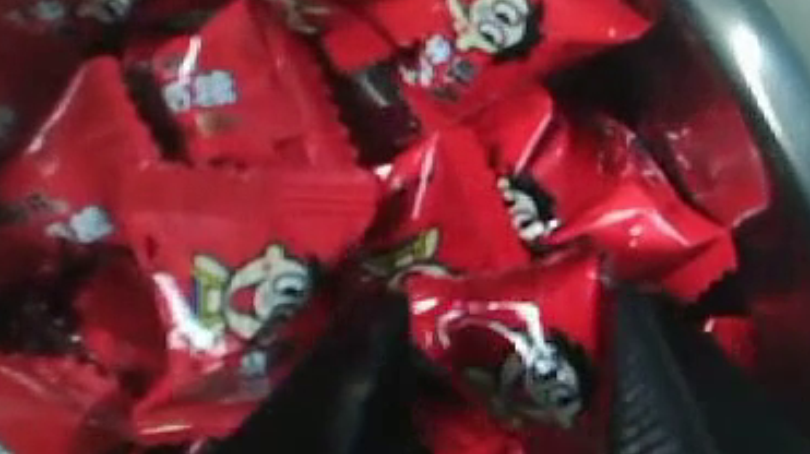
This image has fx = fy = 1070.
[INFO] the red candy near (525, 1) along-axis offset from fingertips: 2 cm
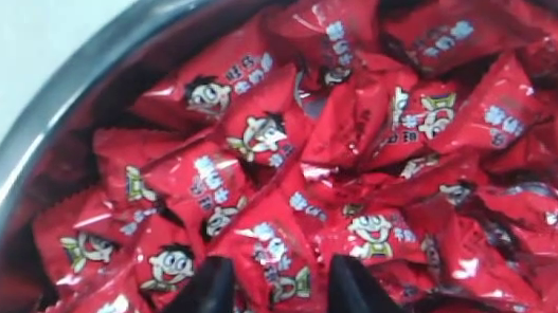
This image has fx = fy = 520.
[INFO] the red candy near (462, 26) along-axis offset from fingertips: 3 cm
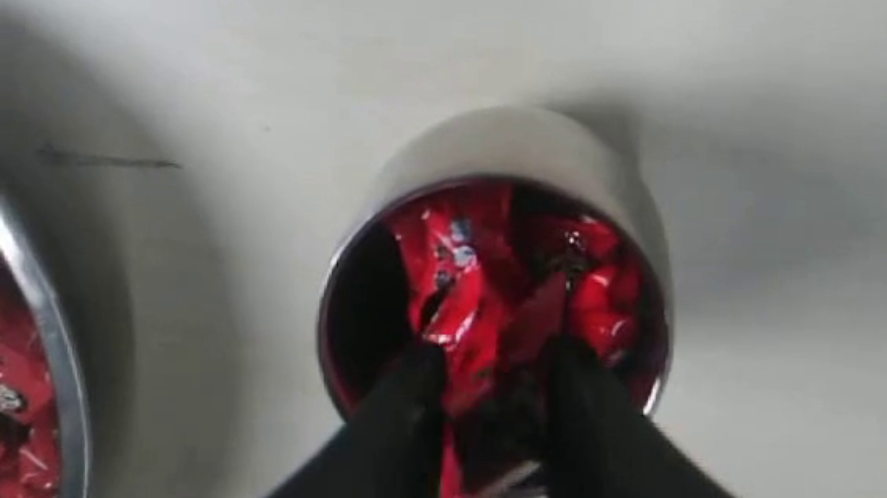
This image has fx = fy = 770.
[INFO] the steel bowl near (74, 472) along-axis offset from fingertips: 7 cm
